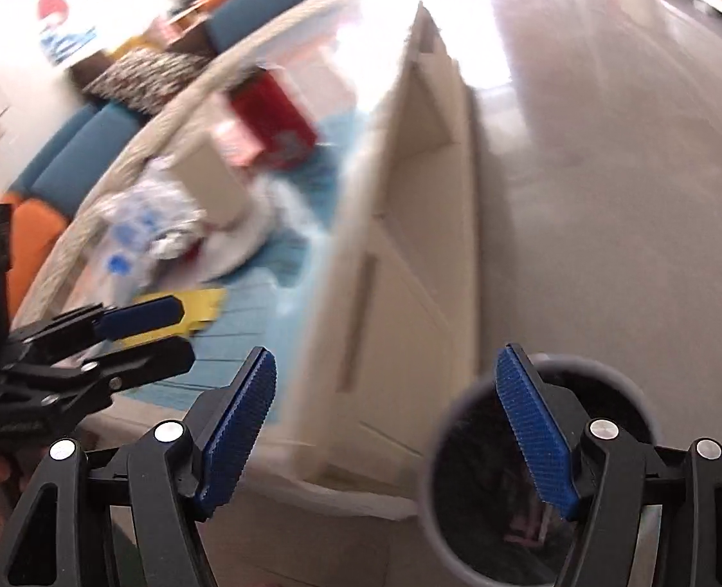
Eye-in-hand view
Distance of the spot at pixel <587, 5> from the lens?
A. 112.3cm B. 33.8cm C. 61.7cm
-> A
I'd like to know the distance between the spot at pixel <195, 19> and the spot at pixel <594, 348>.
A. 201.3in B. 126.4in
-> B
